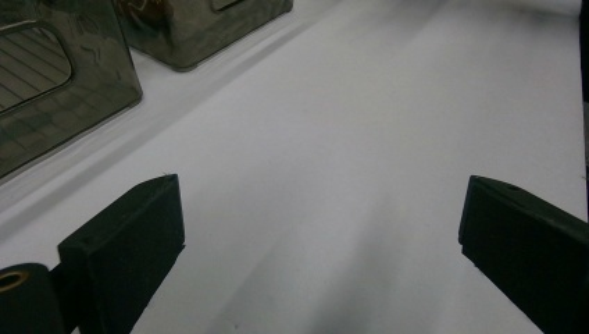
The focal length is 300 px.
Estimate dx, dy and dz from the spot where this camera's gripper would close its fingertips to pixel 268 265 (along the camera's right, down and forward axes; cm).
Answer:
(-2.1, 3.7, 2.4)

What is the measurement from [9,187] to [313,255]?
0.154 m

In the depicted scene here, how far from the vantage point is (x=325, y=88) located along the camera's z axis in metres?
0.224

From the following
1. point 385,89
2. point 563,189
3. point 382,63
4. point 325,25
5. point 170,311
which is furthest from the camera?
point 325,25

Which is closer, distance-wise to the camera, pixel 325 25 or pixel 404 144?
pixel 404 144

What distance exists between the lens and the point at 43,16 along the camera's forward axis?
130mm

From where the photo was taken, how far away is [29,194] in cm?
14.8

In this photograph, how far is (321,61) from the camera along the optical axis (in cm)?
24.6

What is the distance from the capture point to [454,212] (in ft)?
0.543

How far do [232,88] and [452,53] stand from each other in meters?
0.206

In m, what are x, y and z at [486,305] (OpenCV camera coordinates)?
(0.087, 0.062, 0.135)

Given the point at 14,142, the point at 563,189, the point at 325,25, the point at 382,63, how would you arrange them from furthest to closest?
the point at 325,25, the point at 382,63, the point at 563,189, the point at 14,142

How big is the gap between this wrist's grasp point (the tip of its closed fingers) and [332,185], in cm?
5.7

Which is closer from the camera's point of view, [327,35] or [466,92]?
[466,92]

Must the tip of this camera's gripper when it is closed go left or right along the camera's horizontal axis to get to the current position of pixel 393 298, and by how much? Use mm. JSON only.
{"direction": "right", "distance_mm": 34}

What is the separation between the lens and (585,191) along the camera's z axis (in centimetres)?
18.4

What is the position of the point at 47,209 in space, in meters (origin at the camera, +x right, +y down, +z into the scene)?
(-0.119, 0.020, 0.144)

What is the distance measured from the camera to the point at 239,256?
5.45 inches

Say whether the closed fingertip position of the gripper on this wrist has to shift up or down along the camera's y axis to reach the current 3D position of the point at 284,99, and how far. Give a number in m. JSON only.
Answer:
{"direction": "up", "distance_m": 0.055}

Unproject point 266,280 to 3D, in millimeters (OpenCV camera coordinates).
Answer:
(-13, 50, 133)

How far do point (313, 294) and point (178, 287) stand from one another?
5.8 cm

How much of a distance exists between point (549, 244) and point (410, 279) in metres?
0.084

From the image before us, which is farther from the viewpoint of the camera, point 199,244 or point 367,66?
point 367,66

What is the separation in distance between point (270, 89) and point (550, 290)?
188 mm

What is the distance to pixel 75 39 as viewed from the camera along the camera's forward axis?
0.144 m

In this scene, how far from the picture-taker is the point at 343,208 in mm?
160

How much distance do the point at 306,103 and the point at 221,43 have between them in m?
0.086
